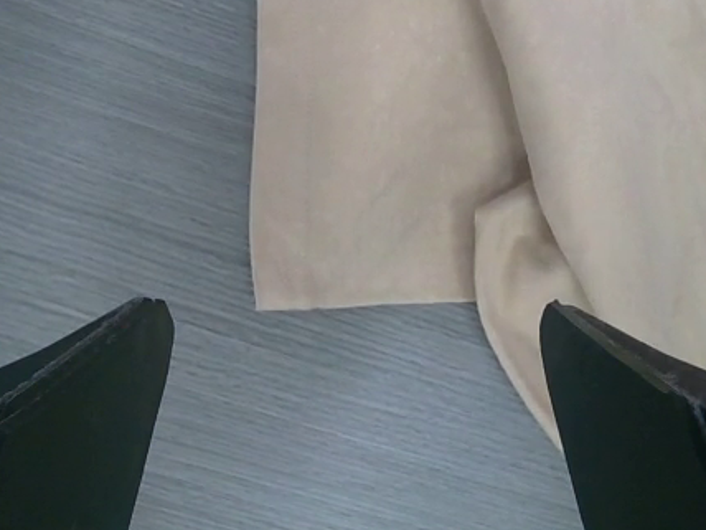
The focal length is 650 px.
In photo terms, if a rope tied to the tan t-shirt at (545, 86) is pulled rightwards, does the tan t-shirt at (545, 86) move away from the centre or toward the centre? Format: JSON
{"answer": "away from the centre"}
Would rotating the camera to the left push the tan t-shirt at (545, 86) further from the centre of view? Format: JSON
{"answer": "yes"}
